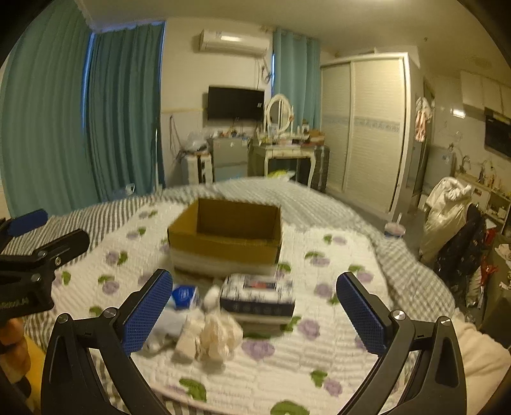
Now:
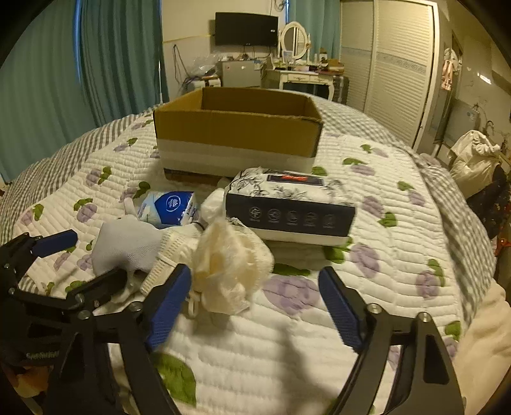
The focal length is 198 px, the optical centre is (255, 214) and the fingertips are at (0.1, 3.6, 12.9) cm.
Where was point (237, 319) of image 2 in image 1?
[227, 361]
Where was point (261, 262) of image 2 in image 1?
[236, 335]
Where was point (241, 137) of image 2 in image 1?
[228, 255]
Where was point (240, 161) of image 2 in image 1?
[228, 266]
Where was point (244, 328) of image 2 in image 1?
[230, 366]
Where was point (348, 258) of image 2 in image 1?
[295, 329]
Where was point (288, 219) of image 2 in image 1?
[254, 310]
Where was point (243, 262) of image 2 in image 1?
[226, 338]
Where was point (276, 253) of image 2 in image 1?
[250, 328]
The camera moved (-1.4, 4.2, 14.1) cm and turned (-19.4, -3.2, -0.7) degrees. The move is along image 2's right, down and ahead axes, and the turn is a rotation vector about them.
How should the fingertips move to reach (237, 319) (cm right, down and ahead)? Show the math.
Match in image 1: (227, 361)
Lens distortion: too large to triangulate
Estimated depth: about 12.8 cm
Right of the camera: about -1.3 cm
Down from the camera: about 7.6 cm
From the fingertips = (right, down, depth) - fingertips = (-1.3, 7.6, 12.8) - (0.1, 3.6, 12.9) = (-1.4, 4.0, -0.1) cm
Would the fingertips close on that exact spot? no
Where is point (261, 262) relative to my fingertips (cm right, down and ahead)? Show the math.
Match in image 1: (236, 335)
Lens distortion: too large to triangulate
Estimated depth: about 11.1 cm
Right of the camera = (x - centre x) * depth / focal length = (261 - 255) * 11.1 / 198 = 0.3 cm
Down from the camera = (y - centre y) * depth / focal length = (262 - 214) * 11.1 / 198 = 2.7 cm
From the fingertips = (right, down, depth) - fingertips = (0.3, 2.7, 11.1) - (0.1, 3.6, 12.9) = (0.2, -0.9, -1.8) cm
Would the fingertips close on that exact spot? maybe
